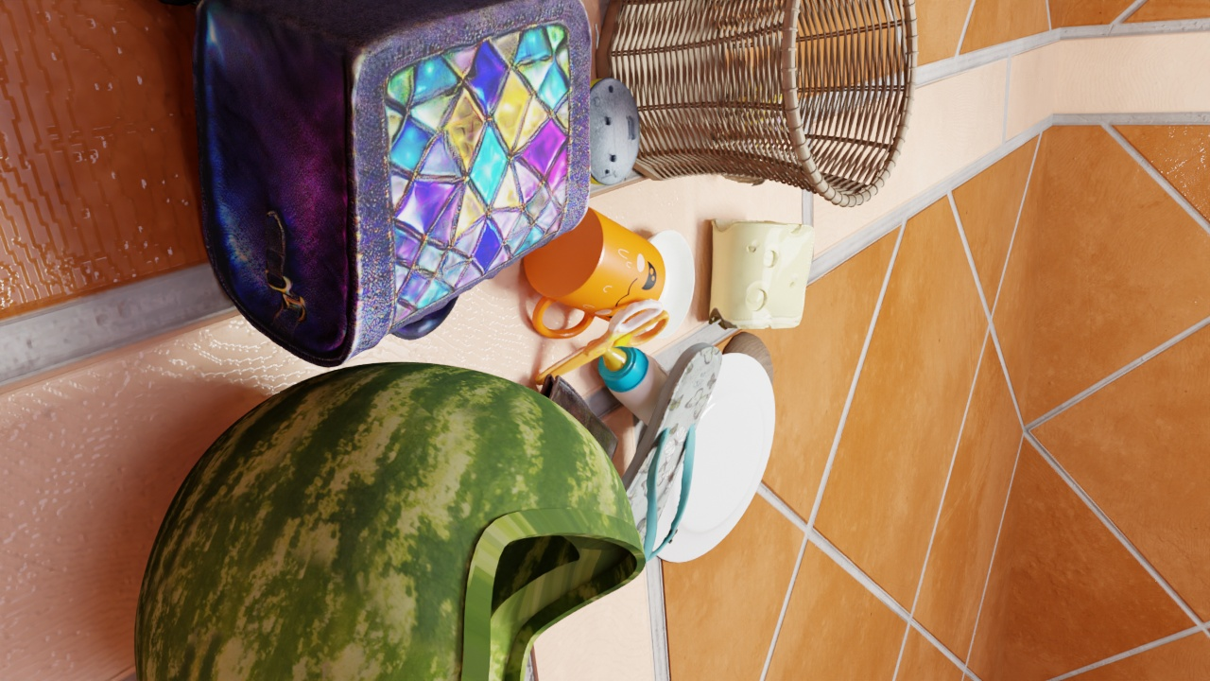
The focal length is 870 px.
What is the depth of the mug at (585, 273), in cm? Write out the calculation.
Edges: (531, 320), (663, 261)
Real size across the line of sight ≈ 11.9 cm
Size in pixels = √((663 − 531)² + (320 − 261)²) = 145 px
Depth = focal length × real size / size in pixels = 870 × 11.9 / 145 = 71.4 cm
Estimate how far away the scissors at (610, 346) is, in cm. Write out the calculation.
Edges: (542, 384), (649, 299)
Real size across the line of sight ≈ 11.4 cm
Size in pixels = √((649 − 542)² + (384 − 299)²) = 137 px
Depth = focal length × real size / size in pixels = 870 × 11.4 / 137 = 72.4 cm
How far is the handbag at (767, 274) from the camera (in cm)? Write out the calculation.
Edges: (761, 221), (761, 329)
Real size across the line of sight ≈ 11.6 cm
Size in pixels = 329 − 221 = 108 px
Depth = focal length × real size / size in pixels = 870 × 11.6 / 108 = 93.4 cm
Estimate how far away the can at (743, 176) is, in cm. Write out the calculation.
Edges: (782, 117), (723, 177)
Real size across the line of sight ≈ 8.7 cm
Size in pixels = √((782 − 723)² + (177 − 117)²) = 84 px
Depth = focal length × real size / size in pixels = 870 × 8.7 / 84 = 90.1 cm
